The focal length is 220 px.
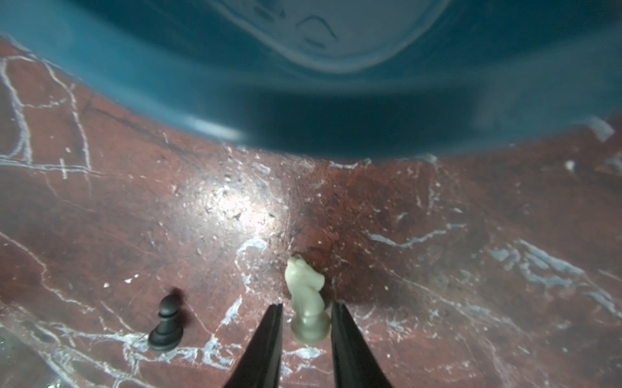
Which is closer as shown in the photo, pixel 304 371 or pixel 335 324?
pixel 335 324

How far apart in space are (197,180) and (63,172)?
67 millimetres

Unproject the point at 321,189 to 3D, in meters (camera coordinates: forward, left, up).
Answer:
(0.089, -0.007, 0.000)

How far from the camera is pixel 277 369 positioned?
0.086 meters

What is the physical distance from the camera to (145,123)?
0.091 meters

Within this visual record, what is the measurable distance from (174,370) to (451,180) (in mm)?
180

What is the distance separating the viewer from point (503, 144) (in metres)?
0.076

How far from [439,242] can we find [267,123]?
0.270 feet

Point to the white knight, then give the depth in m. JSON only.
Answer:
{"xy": [308, 302], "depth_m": 0.098}

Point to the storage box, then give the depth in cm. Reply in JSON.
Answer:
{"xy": [303, 111], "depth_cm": 8.1}

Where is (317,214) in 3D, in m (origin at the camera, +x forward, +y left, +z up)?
(0.093, -0.005, -0.009)

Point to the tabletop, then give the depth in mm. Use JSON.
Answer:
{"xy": [437, 208], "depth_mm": 86}

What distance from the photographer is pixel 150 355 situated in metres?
0.132

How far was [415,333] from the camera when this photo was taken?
0.340 feet

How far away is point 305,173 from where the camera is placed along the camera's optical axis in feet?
0.290

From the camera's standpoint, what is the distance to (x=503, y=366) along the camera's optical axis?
4.04 inches

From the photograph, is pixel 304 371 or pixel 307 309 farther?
pixel 304 371

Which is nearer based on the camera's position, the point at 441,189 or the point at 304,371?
the point at 441,189

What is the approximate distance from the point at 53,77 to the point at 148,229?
0.227ft

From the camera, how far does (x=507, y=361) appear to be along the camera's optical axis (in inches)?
4.00
